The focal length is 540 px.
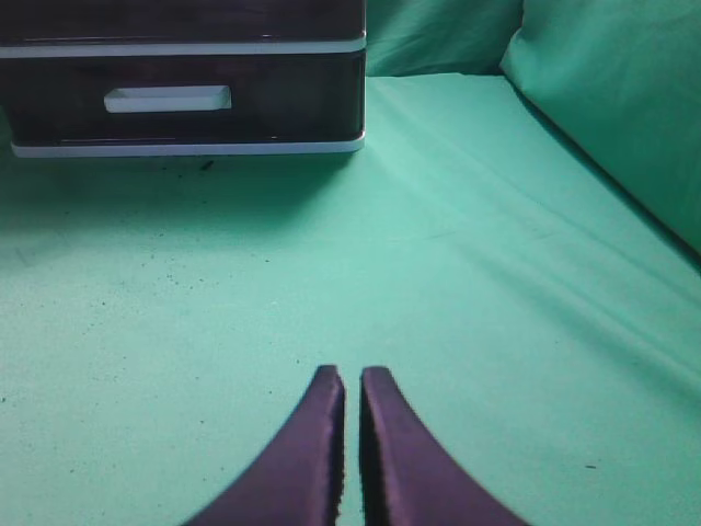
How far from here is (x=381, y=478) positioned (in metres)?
0.076

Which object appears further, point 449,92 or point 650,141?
point 449,92

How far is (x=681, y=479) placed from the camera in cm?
24.2

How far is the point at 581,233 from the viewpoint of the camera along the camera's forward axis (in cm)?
38.7

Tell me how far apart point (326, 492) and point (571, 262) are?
32.6cm

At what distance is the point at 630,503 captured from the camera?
23.5cm

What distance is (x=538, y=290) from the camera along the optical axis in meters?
0.342

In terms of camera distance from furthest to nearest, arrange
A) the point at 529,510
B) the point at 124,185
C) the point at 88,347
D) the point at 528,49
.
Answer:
the point at 528,49
the point at 124,185
the point at 88,347
the point at 529,510

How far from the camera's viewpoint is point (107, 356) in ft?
1.007

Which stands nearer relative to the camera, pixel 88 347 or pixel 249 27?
pixel 88 347

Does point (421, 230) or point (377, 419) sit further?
point (421, 230)

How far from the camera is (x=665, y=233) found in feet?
1.256

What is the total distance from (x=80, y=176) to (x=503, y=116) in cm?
40.6

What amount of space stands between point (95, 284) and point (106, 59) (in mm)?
203

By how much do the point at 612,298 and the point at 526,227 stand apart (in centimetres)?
8.3

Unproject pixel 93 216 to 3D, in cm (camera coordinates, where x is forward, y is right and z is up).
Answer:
(42.3, -20.3, 2.1)

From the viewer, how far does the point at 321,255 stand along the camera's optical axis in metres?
0.375

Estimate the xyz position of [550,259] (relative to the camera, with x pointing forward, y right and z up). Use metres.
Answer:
(0.366, 0.134, -0.011)

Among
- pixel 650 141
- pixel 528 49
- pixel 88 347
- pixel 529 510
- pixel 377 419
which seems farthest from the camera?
pixel 528 49

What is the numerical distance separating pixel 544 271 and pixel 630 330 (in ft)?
0.207

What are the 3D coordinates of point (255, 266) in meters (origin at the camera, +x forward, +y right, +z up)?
(0.368, -0.067, -0.016)

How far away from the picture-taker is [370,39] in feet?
2.102

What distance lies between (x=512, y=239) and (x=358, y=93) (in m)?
0.192
